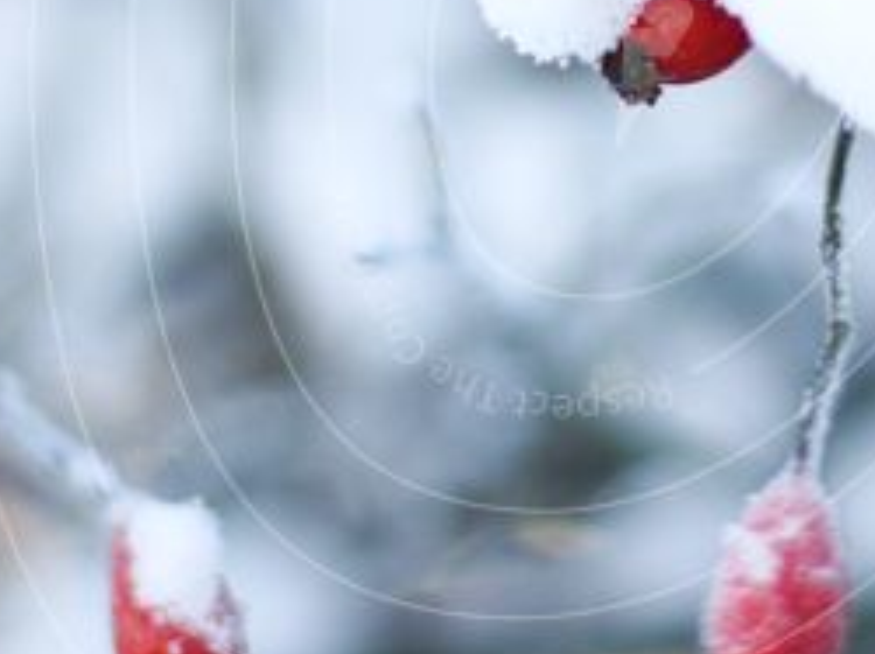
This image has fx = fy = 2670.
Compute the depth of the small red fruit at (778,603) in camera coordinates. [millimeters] Close to 170 millimeters.
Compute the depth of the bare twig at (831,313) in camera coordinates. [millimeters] Close to 167 millimeters.
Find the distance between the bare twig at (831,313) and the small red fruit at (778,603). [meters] Close to 0.019 meters.
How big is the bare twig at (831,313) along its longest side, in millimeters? I'd guess 24 millimeters.
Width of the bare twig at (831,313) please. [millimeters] Maybe 2 millimeters.
